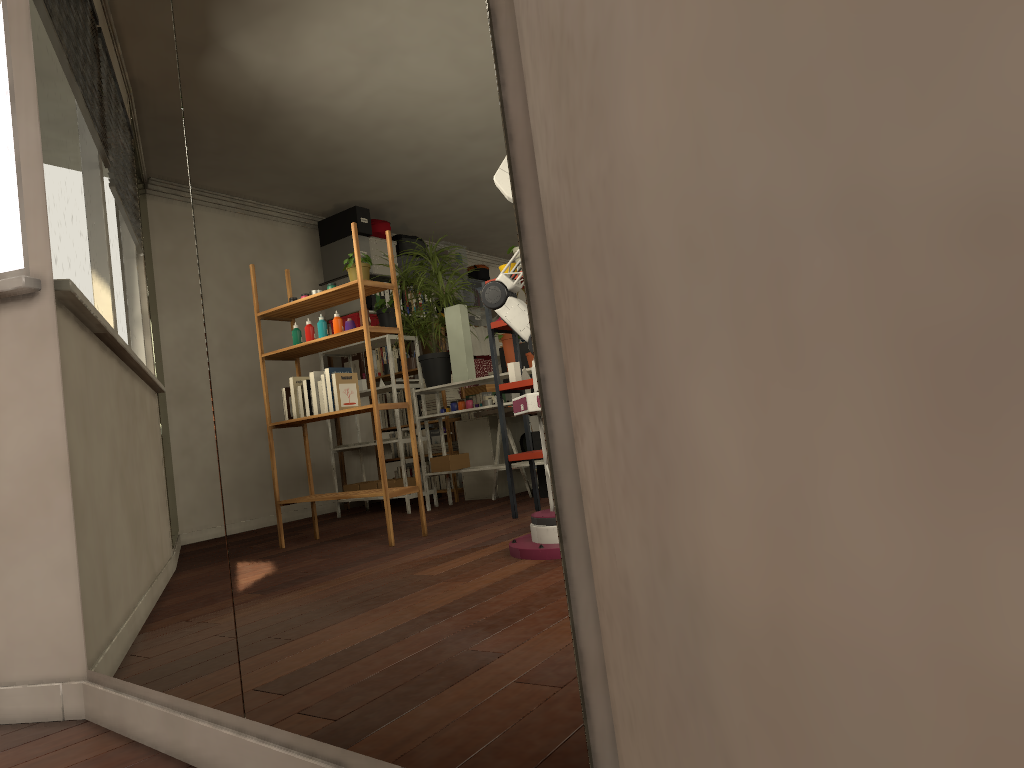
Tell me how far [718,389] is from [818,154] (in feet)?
0.360

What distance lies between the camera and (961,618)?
0.135 metres

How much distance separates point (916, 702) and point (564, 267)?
20.35 inches

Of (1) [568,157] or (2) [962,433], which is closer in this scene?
(2) [962,433]

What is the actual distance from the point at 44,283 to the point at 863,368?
2.011m

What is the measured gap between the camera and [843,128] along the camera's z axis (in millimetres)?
154

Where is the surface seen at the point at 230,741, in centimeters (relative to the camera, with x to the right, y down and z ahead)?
(-49.2, 62.5, 119.4)

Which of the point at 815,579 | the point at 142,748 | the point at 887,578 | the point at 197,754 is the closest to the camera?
the point at 887,578

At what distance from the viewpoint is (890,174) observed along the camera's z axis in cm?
13.9

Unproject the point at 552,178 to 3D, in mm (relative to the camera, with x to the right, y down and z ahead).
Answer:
(38, -192, 640)

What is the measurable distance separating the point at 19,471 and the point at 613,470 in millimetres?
1770

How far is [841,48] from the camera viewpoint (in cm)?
15.1

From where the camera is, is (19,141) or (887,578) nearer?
(887,578)

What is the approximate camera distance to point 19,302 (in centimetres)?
172.4

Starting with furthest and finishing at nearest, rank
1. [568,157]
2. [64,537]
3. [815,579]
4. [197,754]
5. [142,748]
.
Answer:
[64,537]
[142,748]
[197,754]
[568,157]
[815,579]

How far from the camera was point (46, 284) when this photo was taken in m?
1.711

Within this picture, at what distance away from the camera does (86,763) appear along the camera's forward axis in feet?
4.493

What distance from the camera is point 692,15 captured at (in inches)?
9.29

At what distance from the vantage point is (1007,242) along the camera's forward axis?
111mm

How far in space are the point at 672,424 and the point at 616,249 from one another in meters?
0.125

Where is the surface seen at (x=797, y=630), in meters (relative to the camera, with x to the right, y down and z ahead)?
(0.090, 0.078, 0.215)

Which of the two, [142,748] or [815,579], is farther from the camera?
[142,748]

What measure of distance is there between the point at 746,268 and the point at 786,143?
0.046 meters
